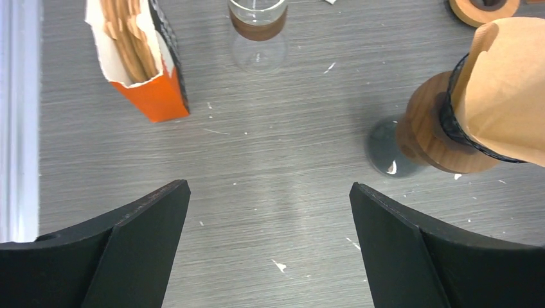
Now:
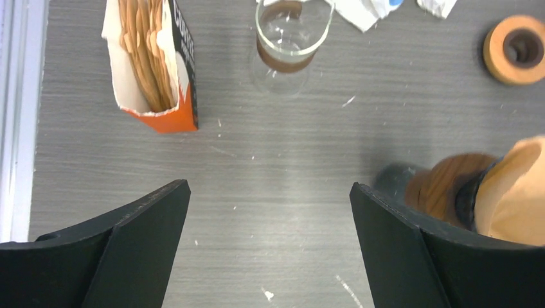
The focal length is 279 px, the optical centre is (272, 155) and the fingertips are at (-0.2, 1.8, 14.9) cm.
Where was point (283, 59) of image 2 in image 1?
[256, 23]
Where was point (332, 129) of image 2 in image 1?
[318, 95]
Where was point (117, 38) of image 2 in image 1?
[101, 26]
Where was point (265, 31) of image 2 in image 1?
[236, 1]
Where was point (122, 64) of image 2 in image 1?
[108, 48]
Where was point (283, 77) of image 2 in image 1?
[263, 55]
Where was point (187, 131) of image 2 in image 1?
[179, 117]
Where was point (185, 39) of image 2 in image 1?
[165, 26]
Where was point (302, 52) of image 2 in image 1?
[272, 7]
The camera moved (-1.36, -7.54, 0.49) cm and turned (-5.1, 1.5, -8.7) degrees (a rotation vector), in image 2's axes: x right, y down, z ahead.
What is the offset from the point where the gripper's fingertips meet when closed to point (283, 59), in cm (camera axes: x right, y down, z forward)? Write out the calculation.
Same point in image 1: (256, 23)
Lens distortion: small
Without the rotation = (256, 23) rotated by (5.1, -1.5, 8.7) degrees = (271, -10)
Parallax in y = -10 - 59 = -69 px
Pixels from centre = -10 - 155 = -165 px
Depth = (focal length * move down - pixels from centre * move ahead) / parallax = (279 * (-7.54) - (-165) * 0.49) / (-69) = (-2103.66 - (-80.85)) / (-69) = -2022.81 / (-69) = 29.3 cm
Right of the camera = (x - centre x) * depth / focal length = (283 - 272) * 29.3 / 279 = 1.2 cm
Down from the camera = (y - centre y) * depth / focal length = (59 - 155) * 29.3 / 279 = -10.1 cm
Offset = (right, down, depth) - fingertips = (1.2, -10.1, 29.3) - (-0.2, 1.8, 14.9) = (1.4, -11.9, 14.4) cm
Between the fingers? no
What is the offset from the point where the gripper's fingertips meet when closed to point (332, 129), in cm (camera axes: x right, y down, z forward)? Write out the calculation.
Same point in image 1: (318, 95)
Lens distortion: small
Without the rotation = (318, 95) rotated by (5.1, -1.5, 8.7) degrees = (322, 76)
Parallax in y = 76 - 129 = -53 px
Pixels from centre = 76 - 155 = -79 px
Depth = (focal length * move down - pixels from centre * move ahead) / parallax = (279 * (-7.54) - (-79) * 0.49) / (-53) = (-2103.66 - (-38.71)) / (-53) = -2064.95 / (-53) = 39.0 cm
Right of the camera = (x - centre x) * depth / focal length = (332 - 272) * 39.0 / 279 = 8.4 cm
Down from the camera = (y - centre y) * depth / focal length = (129 - 155) * 39.0 / 279 = -3.6 cm
Offset = (right, down, depth) - fingertips = (8.4, -3.6, 39.0) - (-0.2, 1.8, 14.9) = (8.6, -5.4, 24.1) cm
Between the fingers? no
